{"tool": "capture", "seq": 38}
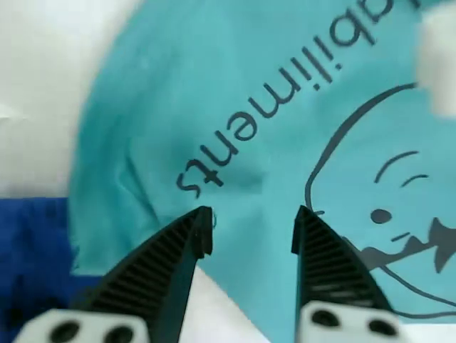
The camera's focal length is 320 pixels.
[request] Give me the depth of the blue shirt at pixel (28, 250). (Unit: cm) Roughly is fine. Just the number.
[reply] 14
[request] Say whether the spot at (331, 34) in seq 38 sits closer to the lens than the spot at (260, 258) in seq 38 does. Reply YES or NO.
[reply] YES
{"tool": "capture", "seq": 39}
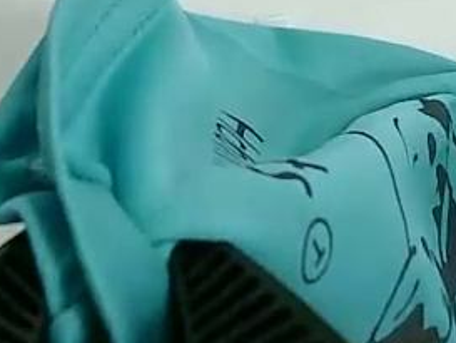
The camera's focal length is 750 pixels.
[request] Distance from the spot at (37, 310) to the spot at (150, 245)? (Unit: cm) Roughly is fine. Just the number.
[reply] 2
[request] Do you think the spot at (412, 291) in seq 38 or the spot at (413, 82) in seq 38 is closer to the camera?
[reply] spot at (413, 82) in seq 38
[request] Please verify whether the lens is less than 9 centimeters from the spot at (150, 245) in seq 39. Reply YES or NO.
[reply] NO
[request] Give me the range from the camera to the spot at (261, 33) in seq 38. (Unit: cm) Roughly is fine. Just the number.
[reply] 14
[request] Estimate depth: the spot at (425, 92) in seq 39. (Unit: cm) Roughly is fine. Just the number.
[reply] 29
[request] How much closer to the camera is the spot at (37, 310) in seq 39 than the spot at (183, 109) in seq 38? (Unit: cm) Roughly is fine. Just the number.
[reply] 4
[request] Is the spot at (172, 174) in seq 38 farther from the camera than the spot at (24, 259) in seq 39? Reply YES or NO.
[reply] YES
